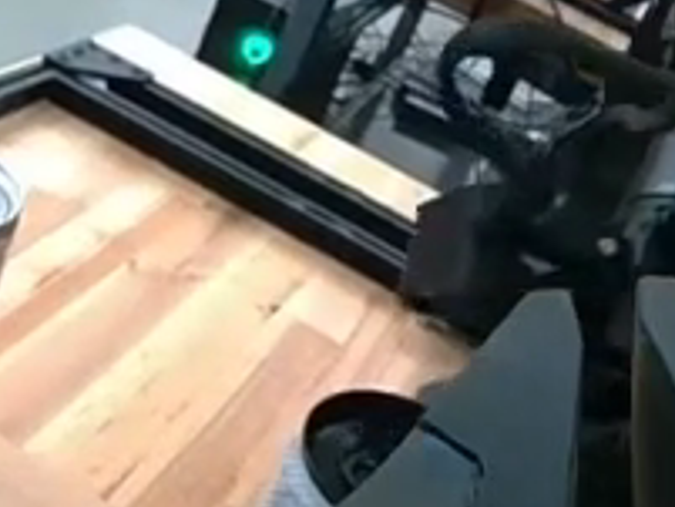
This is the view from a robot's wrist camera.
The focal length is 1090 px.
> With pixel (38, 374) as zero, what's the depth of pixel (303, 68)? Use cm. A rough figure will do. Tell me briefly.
Looks like 157cm.
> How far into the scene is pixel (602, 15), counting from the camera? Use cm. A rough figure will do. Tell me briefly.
The camera is 176cm from pixel (602, 15).
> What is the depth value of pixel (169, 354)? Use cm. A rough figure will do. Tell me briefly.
About 62cm.
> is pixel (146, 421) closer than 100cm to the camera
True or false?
True
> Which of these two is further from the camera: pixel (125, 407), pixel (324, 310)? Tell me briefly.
Pixel (324, 310) lies farther out.
